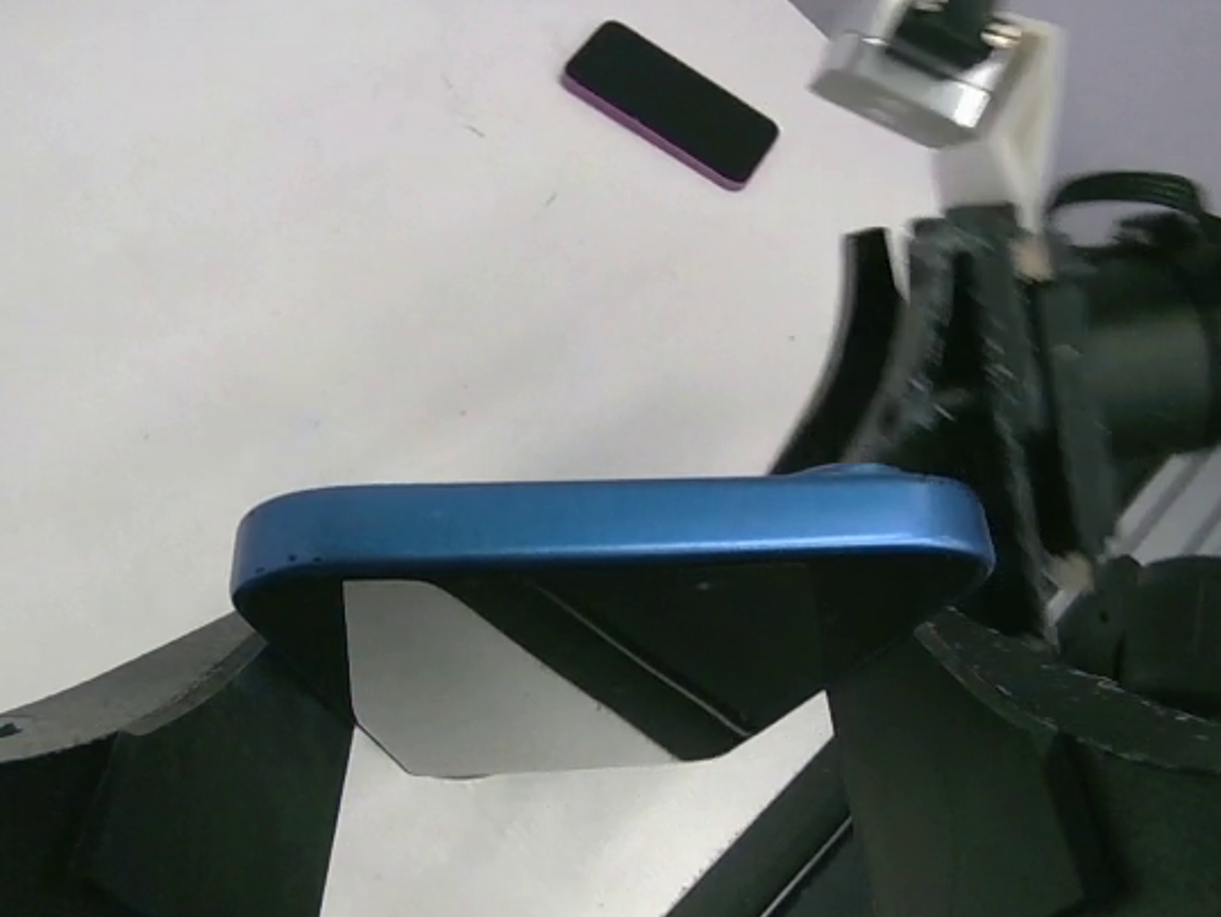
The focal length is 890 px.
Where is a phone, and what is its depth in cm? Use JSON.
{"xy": [627, 76], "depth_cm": 60.2}
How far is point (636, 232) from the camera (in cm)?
56.2
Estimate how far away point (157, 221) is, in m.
0.492
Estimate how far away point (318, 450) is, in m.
0.461
